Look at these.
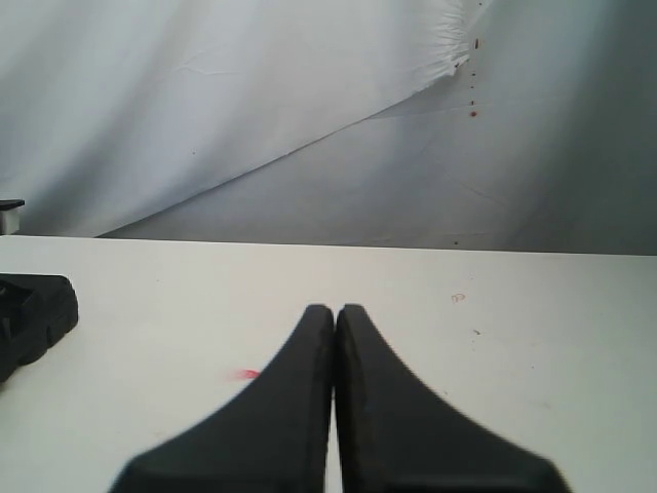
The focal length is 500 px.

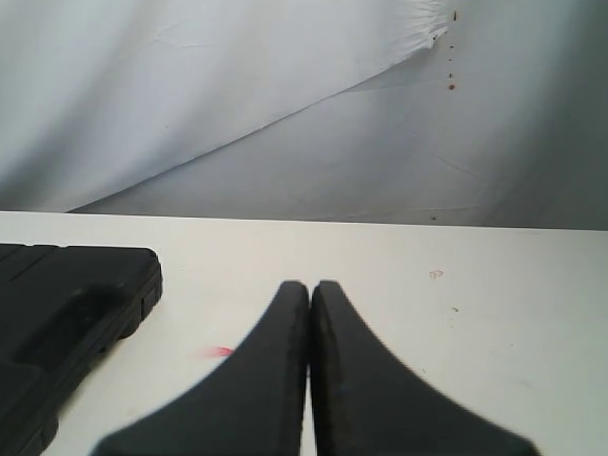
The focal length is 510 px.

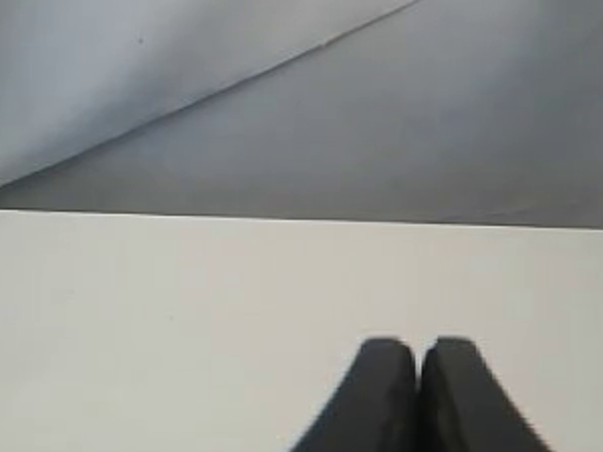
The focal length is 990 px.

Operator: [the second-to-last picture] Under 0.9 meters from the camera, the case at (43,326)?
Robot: Yes.
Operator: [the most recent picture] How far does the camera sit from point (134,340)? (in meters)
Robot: 0.607 meters.
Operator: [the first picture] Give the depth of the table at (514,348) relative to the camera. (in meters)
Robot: 0.493 meters.
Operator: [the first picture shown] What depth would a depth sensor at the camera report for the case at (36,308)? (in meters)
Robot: 0.486 meters.
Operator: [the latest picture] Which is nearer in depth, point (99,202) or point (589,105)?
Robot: Point (589,105).
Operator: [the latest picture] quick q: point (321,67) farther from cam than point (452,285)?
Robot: Yes.
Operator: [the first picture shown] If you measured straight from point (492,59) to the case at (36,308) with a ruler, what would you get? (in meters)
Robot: 0.743 meters.
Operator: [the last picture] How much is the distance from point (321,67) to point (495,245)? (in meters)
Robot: 0.347 meters.
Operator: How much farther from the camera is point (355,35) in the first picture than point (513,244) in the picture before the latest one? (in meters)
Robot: 0.187 meters.
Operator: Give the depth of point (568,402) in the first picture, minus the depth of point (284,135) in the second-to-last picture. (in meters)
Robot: -0.526 meters.
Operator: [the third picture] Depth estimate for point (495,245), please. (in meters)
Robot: 0.688 meters.
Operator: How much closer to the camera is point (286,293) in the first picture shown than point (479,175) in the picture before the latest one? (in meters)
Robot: 0.324 meters.
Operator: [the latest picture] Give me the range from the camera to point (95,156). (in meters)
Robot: 1.078 meters.
